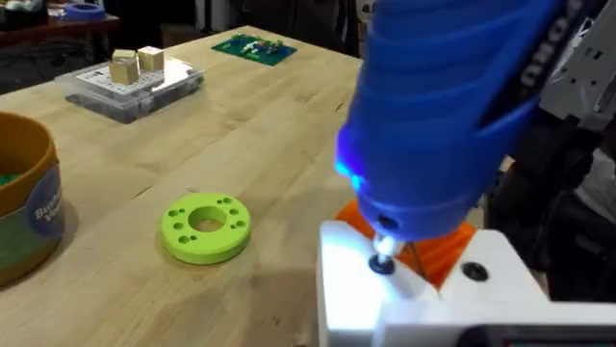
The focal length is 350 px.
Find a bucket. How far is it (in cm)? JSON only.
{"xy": [20, 214], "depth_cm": 26.5}
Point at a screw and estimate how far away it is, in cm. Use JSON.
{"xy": [382, 267], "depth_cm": 10.3}
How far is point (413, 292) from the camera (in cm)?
9.7
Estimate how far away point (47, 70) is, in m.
2.169
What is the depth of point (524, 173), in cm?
41.1
